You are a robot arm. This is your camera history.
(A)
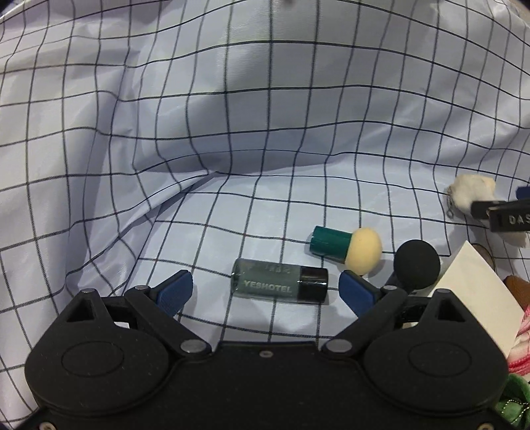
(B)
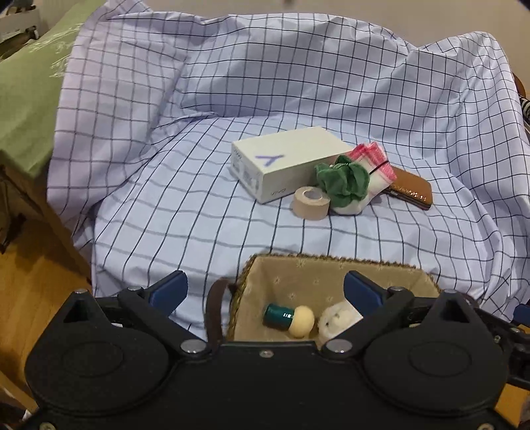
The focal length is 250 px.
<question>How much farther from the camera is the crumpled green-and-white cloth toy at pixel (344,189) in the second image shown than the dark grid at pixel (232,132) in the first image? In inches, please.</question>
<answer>3.5 inches</answer>
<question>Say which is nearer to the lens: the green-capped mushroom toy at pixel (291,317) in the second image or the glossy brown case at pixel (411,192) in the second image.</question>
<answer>The green-capped mushroom toy</answer>
